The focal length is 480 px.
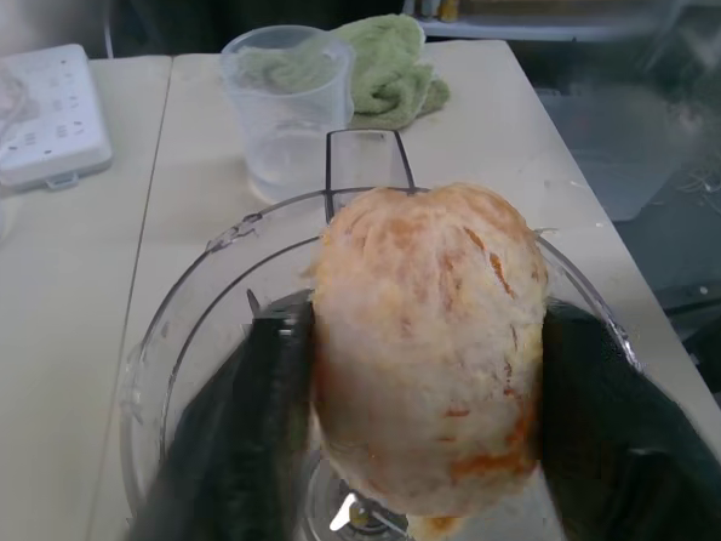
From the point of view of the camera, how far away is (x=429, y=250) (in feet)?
0.246

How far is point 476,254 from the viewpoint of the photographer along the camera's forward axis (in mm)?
76

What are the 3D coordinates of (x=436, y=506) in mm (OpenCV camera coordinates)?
(13, 41, 82)

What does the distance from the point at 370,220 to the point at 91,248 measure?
1.117 ft

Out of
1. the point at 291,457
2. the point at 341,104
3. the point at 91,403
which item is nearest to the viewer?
the point at 291,457

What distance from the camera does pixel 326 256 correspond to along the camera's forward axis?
85 millimetres

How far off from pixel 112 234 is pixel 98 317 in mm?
75

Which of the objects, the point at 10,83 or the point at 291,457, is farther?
the point at 10,83

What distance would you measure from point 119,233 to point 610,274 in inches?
14.70

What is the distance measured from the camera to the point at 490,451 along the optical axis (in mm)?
76

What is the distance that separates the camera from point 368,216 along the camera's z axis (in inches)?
3.32

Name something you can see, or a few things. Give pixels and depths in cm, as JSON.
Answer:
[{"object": "orange segments", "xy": [433, 352], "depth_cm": 7.2}]

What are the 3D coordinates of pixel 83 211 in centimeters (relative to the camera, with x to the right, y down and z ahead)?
(-22.1, -4.7, 37.9)

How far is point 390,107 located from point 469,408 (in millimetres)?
404

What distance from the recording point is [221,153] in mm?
421

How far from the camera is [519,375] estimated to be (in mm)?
74

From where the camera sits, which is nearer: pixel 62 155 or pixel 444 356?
pixel 444 356

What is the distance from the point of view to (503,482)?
0.254 ft
